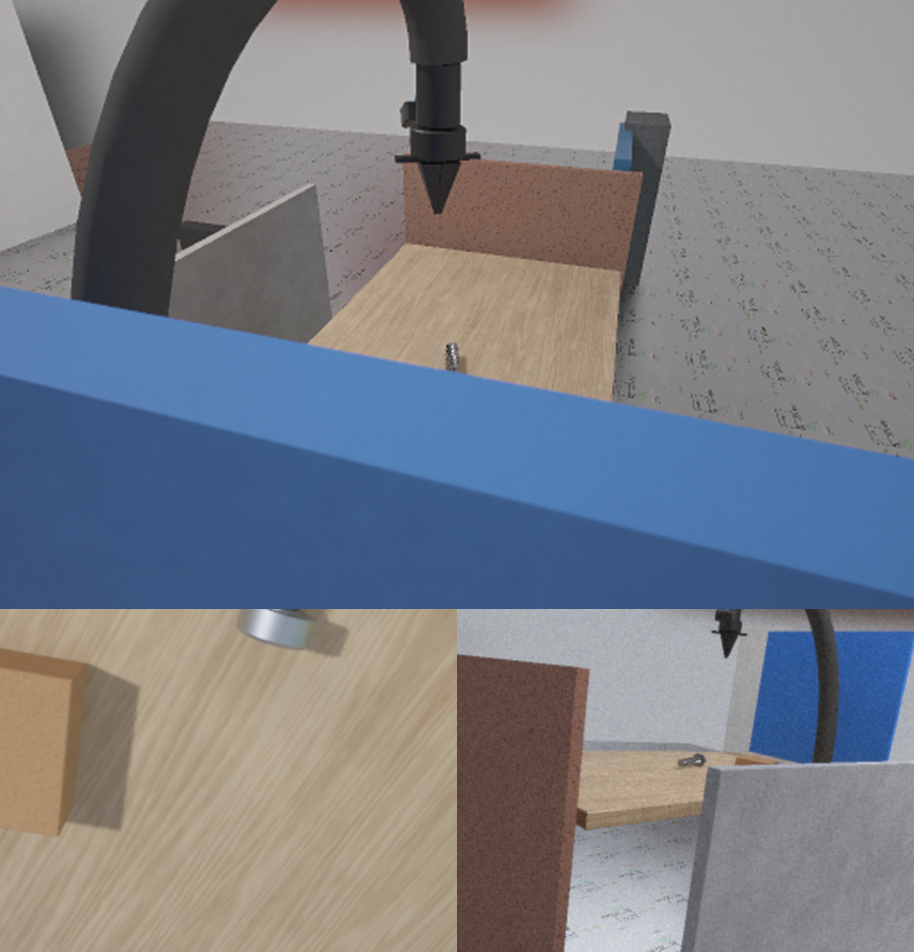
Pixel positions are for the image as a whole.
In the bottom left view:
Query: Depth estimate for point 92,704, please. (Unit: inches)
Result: 15.6 inches.
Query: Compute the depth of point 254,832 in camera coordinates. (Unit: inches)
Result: 16.7 inches.
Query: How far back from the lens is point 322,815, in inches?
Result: 16.6 inches.
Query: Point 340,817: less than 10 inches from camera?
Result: No.
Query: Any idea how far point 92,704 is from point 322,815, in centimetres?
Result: 14.5 centimetres.
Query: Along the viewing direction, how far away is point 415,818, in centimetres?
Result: 42.2 centimetres.
